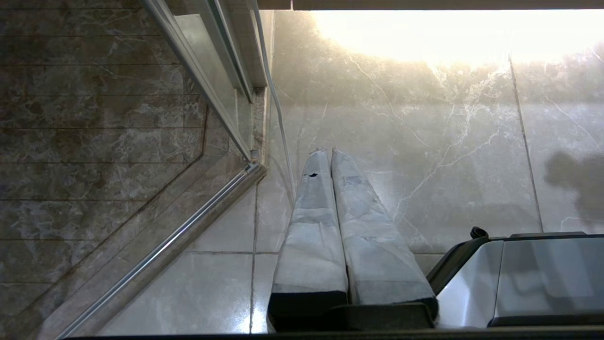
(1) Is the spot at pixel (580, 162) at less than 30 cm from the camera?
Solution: Nope.
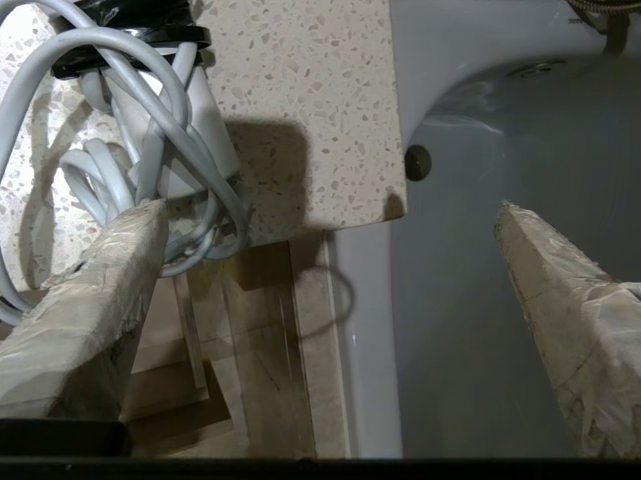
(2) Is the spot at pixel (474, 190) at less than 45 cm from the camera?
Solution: Nope.
